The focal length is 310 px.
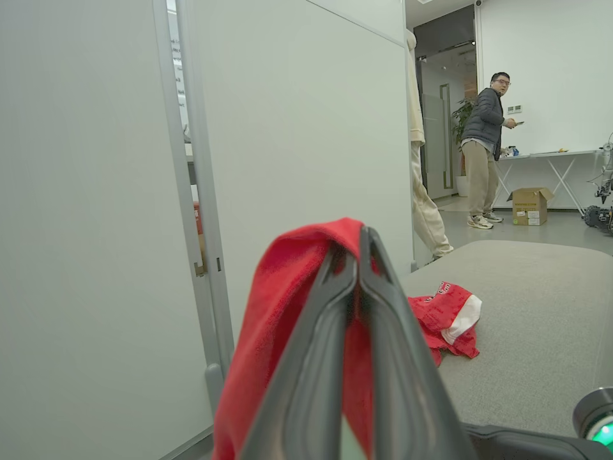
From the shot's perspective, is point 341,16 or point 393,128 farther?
point 393,128

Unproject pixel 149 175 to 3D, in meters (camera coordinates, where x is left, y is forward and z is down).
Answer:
(0.332, 0.708, -0.118)

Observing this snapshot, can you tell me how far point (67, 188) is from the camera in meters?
0.617

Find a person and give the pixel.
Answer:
[483, 165]

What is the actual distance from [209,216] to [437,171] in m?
4.657

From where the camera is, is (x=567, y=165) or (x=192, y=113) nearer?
(x=192, y=113)

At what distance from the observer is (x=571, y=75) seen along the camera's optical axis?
8.653 ft

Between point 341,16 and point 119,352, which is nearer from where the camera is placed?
point 119,352

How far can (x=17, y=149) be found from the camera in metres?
0.565

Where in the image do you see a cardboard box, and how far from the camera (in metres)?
(529,205), 2.782 metres

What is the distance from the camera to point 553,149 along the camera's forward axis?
113.63 inches

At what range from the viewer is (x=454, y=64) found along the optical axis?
4455mm

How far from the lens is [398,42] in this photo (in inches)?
50.99

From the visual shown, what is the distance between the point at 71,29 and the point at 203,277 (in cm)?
55.9

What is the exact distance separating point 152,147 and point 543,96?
12.213 ft

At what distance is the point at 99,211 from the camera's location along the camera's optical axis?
2.142 ft

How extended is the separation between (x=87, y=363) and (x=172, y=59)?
65.7cm

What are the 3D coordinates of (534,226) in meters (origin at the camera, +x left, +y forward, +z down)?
(-2.196, 2.754, -0.030)

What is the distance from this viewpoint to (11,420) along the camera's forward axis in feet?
1.897
